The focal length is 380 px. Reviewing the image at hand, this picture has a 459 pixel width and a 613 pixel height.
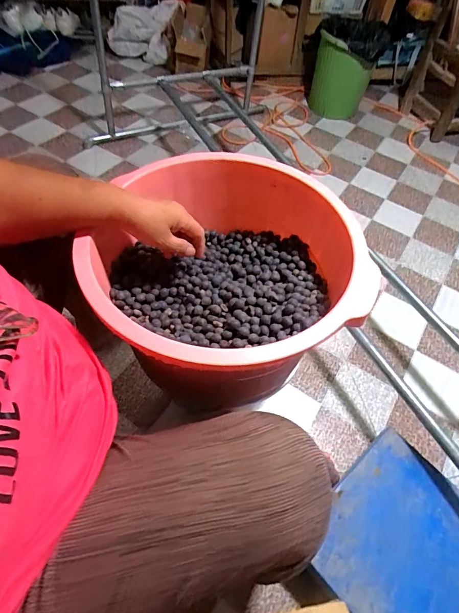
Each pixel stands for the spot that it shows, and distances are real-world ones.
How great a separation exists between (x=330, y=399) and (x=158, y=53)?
1.385 meters

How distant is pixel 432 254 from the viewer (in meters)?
1.198

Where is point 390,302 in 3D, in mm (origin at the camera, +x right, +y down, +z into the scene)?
(450, -12, 1065)

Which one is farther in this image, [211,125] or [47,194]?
[211,125]

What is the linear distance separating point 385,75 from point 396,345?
1447 millimetres

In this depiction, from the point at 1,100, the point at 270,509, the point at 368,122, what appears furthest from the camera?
the point at 368,122

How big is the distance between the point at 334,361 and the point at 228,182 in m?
0.540

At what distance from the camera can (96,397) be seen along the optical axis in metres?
0.386

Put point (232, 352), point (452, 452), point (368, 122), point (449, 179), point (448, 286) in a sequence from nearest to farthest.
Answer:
point (232, 352)
point (452, 452)
point (448, 286)
point (449, 179)
point (368, 122)

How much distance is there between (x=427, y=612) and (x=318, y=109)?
1.779 m

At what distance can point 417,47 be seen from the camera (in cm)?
170.5

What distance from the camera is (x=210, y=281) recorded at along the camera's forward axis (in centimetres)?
56.6

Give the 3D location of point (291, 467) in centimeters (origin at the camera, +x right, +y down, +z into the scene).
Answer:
(5.4, 14.1, 33.3)

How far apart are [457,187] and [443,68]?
466 mm

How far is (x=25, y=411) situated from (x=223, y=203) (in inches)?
18.64

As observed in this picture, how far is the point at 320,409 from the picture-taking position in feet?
2.831

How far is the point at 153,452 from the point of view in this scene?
0.360m

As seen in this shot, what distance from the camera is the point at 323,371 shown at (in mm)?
924

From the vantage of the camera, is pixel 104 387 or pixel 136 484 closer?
pixel 136 484

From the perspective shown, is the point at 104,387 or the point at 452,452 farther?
the point at 452,452

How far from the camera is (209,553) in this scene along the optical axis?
30.6 centimetres

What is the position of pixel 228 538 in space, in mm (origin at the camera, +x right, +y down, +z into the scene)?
(-1, 186, 306)

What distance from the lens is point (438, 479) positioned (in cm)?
71.5
